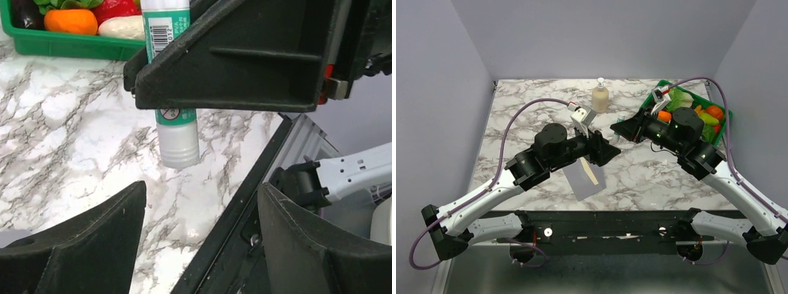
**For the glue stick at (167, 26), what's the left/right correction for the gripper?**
left by 12 millimetres

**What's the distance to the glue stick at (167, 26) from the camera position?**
~112 millimetres

